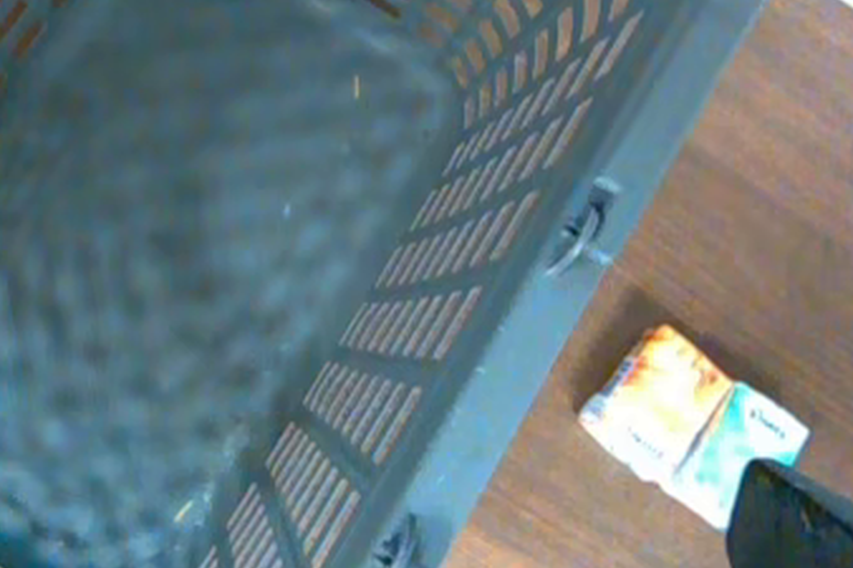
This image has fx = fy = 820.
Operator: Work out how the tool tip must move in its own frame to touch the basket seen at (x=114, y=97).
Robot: 0.129 m to the left, then 0.073 m down, then 0.393 m forward.
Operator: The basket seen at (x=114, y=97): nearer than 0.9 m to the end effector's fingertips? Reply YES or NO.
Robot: YES.
